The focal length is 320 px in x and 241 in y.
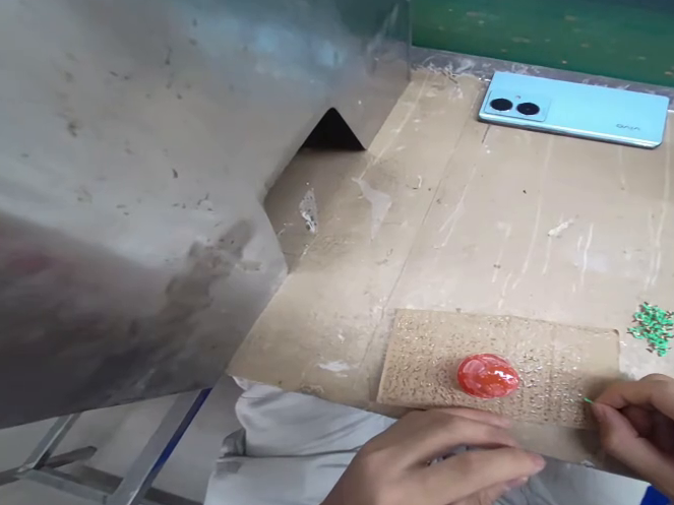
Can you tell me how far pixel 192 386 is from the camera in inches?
8.22

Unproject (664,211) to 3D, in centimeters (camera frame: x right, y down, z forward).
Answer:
(26.9, -4.8, 21.8)

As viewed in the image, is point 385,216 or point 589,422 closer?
point 589,422

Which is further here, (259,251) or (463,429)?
(259,251)

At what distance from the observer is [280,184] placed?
30.5 centimetres

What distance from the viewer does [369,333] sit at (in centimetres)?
22.5

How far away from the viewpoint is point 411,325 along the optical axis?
0.707 ft

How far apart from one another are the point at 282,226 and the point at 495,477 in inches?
10.19

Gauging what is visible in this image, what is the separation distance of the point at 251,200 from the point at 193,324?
0.309ft

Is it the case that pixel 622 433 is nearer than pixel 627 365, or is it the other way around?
pixel 622 433

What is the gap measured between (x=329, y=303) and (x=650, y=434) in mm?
238

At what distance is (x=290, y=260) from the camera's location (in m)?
0.269

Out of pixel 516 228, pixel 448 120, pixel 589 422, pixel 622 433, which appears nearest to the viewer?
pixel 622 433

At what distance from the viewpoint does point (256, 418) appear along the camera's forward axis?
0.318m

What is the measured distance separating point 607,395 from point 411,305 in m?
0.149

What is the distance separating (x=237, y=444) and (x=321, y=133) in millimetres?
421

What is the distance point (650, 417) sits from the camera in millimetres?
143

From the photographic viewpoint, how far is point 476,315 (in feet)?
0.688

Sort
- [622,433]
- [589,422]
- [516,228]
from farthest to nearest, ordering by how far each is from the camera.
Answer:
[516,228]
[589,422]
[622,433]

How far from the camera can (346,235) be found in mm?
268

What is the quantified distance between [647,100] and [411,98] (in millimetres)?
216

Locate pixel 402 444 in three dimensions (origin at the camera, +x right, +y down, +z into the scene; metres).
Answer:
(0.033, 0.134, 0.149)

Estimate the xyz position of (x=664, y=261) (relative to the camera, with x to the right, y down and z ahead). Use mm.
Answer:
(254, 6, 200)
